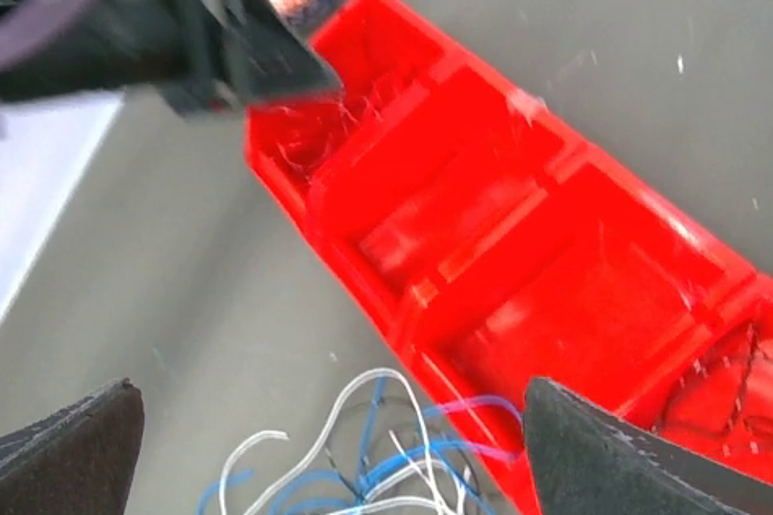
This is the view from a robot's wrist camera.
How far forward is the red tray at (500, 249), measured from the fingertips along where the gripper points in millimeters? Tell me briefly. 200 mm forward.
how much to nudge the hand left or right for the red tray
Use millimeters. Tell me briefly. Close to 100 mm to the right.
